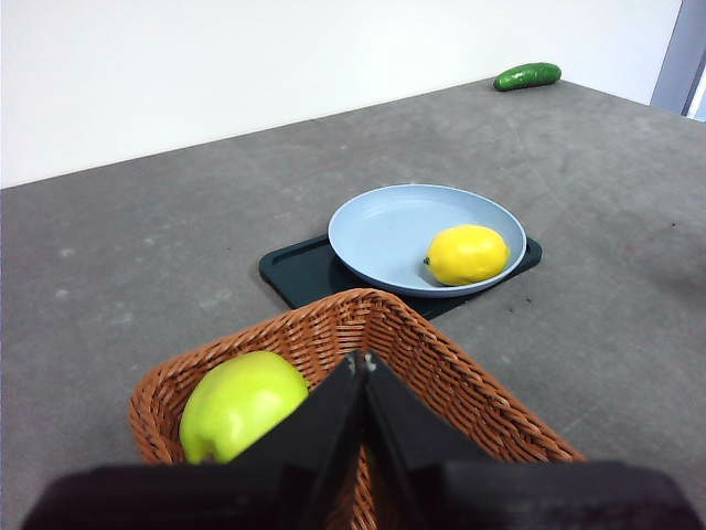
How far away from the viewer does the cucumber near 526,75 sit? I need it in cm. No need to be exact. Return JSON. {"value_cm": 100}
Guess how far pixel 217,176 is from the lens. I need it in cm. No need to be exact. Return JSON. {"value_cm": 68}
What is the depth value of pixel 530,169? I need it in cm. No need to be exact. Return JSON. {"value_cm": 71}
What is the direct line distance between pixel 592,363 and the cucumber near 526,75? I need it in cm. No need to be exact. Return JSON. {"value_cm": 76}
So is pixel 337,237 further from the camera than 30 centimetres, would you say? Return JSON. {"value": true}
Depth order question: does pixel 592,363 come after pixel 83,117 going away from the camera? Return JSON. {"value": false}
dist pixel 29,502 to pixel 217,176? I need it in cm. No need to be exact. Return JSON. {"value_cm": 46}
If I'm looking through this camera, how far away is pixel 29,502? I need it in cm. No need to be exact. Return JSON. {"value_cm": 31}
